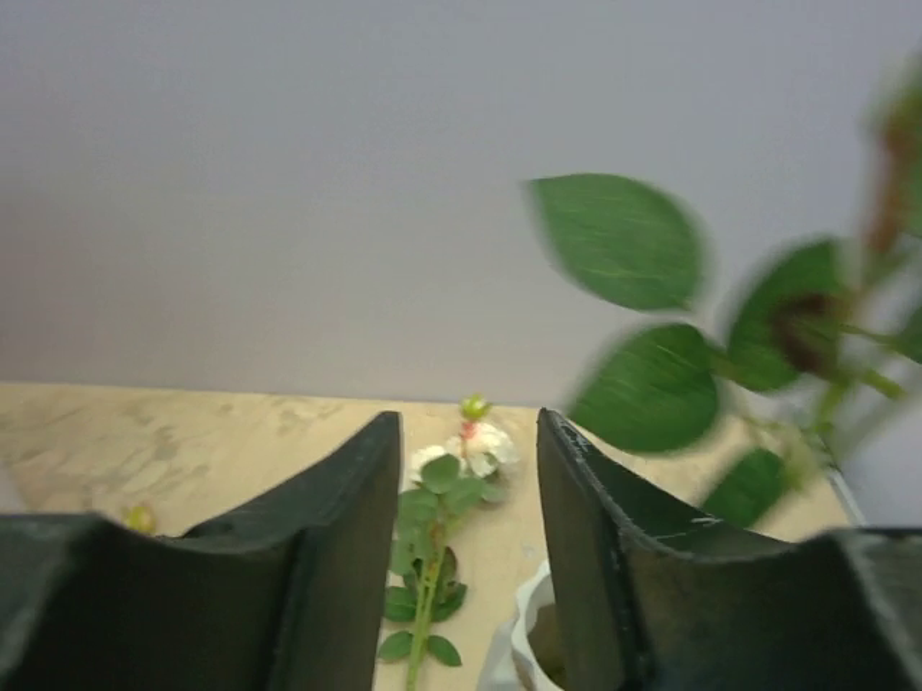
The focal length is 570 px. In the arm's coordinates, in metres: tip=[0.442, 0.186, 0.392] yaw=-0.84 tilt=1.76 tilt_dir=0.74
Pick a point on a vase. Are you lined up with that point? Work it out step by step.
Vase: pixel (522, 634)
Going straight down, the gripper lands: below the picture
Gap right in the picture ≈ 0.031 m
Gap up in the picture ≈ 0.006 m
Picture right, in the arm's axes = (cos(yaw), sin(yaw)) = (cos(-0.84), sin(-0.84)) = (0.667, -0.745)
Picture up, in the arm's axes = (-sin(yaw), cos(yaw)) = (0.745, 0.667)
Move = gap right * picture right + gap up * picture up = 0.031 * (0.667, -0.745) + 0.006 * (0.745, 0.667) = (0.025, -0.019) m
Goal = tip + move = (0.442, 0.186) + (0.025, -0.019) = (0.467, 0.167) m
Distance to move = sqrt(0.025^2 + (-0.019)^2) = 0.031 m
Lined up (within 0.02 m)? 0.031 >= 0.02, so no
